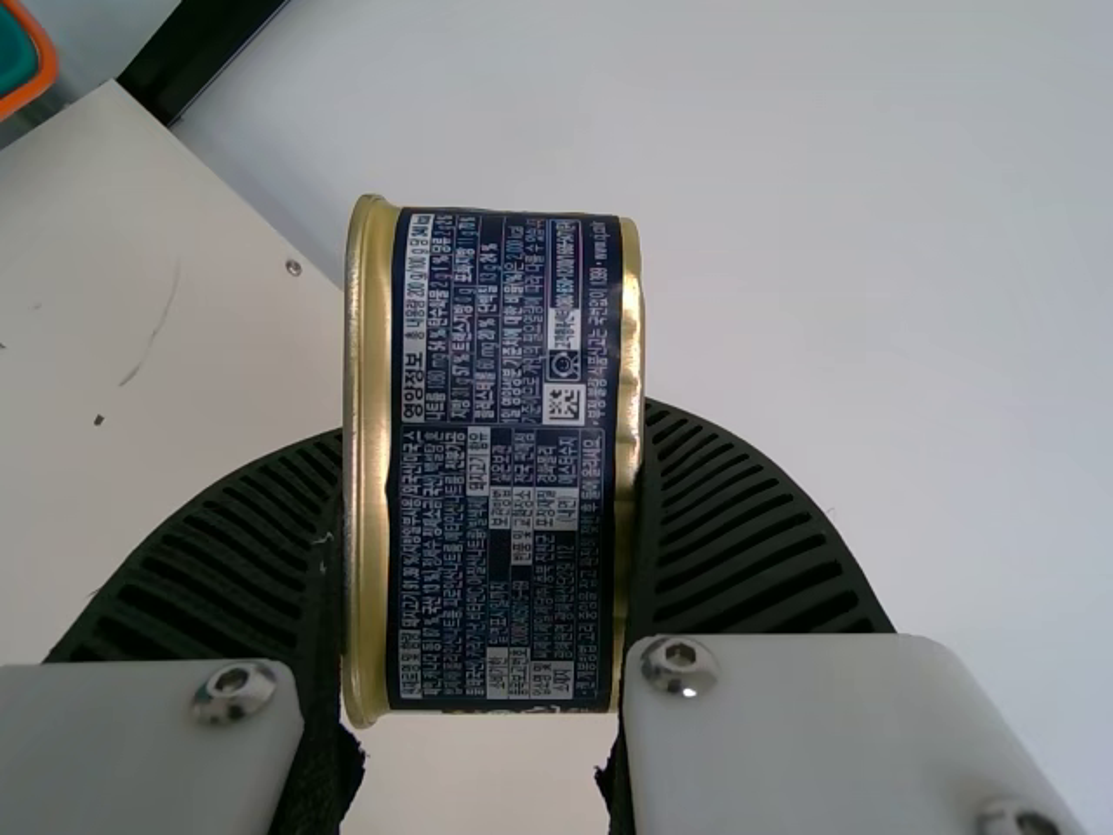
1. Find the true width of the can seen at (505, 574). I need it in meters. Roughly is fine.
0.05 m
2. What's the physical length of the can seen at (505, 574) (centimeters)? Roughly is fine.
8 cm
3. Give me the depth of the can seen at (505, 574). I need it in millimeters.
107 mm
